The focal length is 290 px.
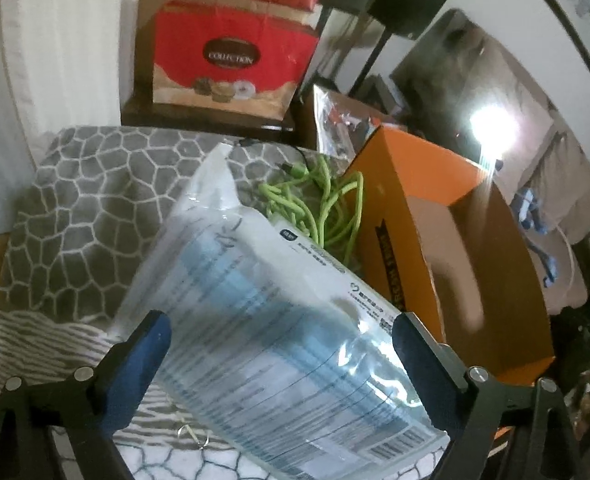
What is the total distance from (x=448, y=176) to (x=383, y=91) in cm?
72.2

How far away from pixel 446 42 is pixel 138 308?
1186 mm

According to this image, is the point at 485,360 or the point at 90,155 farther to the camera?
the point at 485,360

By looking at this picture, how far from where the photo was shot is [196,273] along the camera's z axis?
129mm

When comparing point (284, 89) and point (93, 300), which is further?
point (284, 89)

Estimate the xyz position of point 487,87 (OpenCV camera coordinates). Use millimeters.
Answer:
(649, -499, 690)

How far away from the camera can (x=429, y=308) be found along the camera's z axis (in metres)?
0.192

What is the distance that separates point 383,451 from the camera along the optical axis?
0.133 meters

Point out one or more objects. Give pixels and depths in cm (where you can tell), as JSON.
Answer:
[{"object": "patterned blanket", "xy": [88, 205], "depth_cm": 22.1}, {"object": "green cable", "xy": [319, 210]}, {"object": "orange cardboard box", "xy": [440, 233], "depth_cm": 37.8}]

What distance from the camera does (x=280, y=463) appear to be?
145mm

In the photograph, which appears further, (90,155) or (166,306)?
(90,155)

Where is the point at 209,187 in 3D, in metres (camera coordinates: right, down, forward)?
(-0.040, -0.025, 0.129)

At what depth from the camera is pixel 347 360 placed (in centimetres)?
12.6

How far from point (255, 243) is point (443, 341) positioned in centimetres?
14.6

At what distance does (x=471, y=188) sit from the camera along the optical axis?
38.9 centimetres

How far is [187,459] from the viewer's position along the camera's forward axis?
0.509 ft

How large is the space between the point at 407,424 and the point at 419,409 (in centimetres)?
1.1

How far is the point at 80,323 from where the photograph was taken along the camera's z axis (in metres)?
0.175
